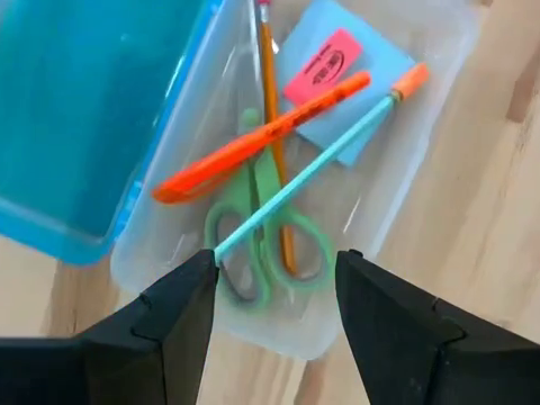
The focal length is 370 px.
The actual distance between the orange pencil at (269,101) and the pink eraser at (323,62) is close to 1.5 inches.
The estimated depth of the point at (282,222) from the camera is 8.6 inches.
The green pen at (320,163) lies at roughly 8.3 inches from the camera.
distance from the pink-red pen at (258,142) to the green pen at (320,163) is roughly 1.5 inches
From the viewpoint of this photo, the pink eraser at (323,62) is 8.4 inches away.
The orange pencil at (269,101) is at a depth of 8.4 inches.
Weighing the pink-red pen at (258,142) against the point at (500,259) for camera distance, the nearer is the pink-red pen at (258,142).
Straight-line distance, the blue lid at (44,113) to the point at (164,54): 3.2 inches.
